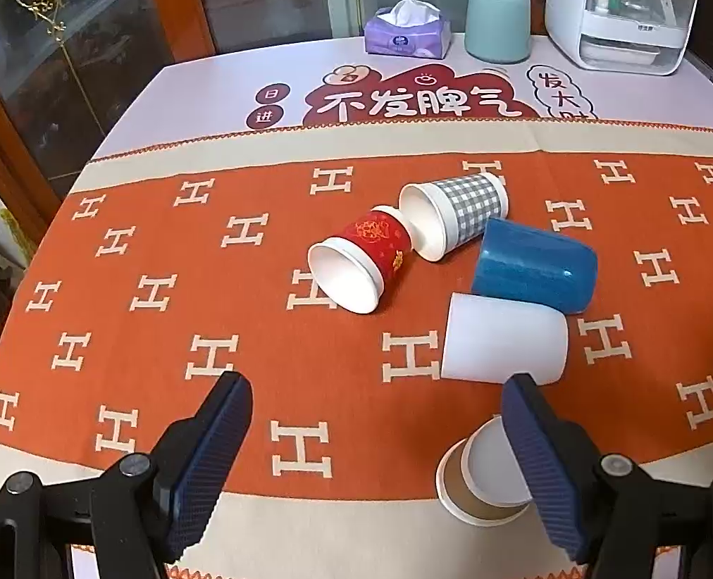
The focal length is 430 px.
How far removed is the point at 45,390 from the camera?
365 mm

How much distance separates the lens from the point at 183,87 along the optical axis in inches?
27.15

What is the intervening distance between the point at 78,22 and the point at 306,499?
41.17 inches

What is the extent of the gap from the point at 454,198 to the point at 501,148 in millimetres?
185

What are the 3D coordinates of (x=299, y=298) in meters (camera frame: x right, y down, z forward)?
(-0.053, 0.008, 0.402)

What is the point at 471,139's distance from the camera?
1.677 feet

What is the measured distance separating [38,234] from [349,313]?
1.300m

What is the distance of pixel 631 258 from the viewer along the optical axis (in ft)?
1.256

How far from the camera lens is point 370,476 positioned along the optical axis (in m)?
0.304

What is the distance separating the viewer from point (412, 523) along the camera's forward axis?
0.921 feet

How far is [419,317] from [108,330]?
0.317 metres

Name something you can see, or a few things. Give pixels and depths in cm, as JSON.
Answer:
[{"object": "brown paper cup", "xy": [478, 483], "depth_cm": 21.9}, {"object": "red cup", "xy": [362, 265], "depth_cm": 33.6}, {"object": "blue cup", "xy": [535, 265], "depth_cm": 32.9}, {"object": "white cup", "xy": [504, 339], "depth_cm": 29.8}, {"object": "grey checked cup", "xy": [455, 215], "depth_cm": 36.3}]

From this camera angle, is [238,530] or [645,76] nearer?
[238,530]

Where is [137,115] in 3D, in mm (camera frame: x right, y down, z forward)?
(-392, -299, 654)

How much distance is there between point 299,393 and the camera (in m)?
0.348

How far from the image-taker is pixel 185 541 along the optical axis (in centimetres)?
7.2

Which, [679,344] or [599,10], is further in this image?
[599,10]

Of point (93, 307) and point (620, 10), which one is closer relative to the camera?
point (93, 307)
